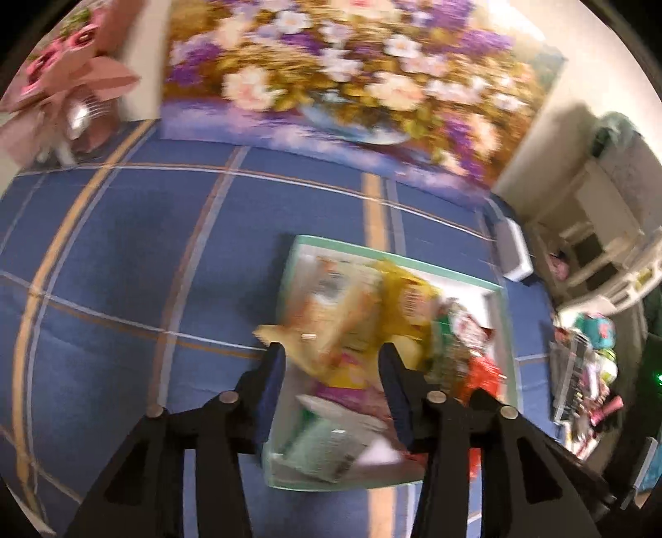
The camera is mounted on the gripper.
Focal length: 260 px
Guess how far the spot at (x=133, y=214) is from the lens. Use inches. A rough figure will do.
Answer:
Roughly 9 inches
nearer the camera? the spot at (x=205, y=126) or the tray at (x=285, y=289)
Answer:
The tray at (x=285, y=289)
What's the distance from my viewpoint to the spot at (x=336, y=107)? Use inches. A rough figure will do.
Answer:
Roughly 12 inches
